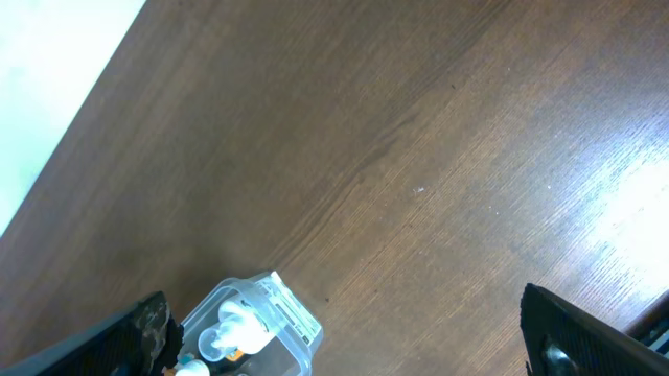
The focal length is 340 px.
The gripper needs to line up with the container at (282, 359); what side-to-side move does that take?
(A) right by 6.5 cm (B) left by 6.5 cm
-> (B)
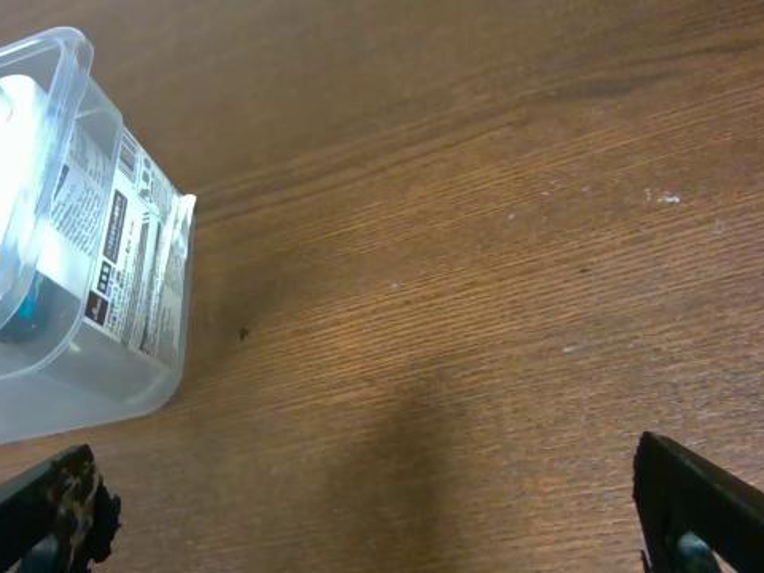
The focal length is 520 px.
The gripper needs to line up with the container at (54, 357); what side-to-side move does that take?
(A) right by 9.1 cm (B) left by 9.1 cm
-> (B)
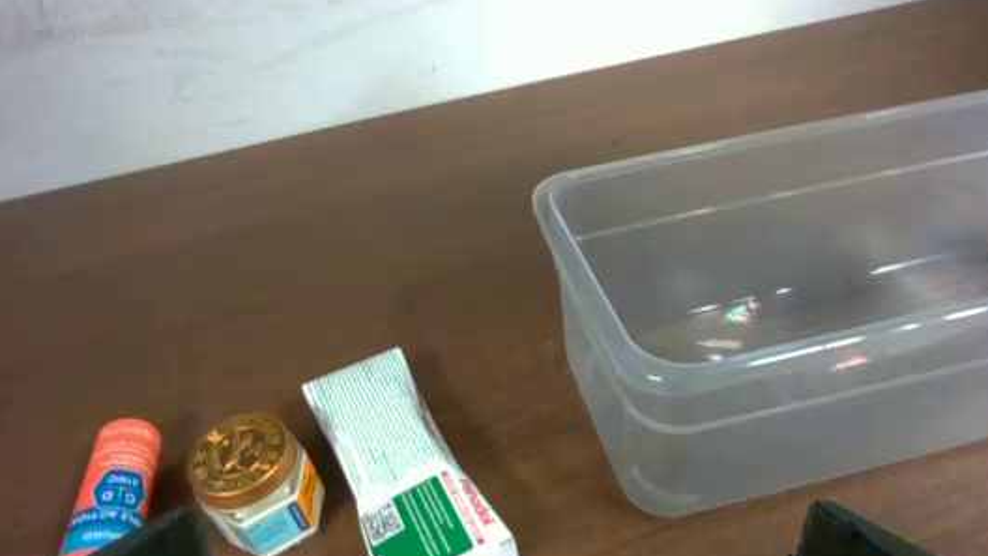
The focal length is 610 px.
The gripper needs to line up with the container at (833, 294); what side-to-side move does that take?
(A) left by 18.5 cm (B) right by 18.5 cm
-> (B)
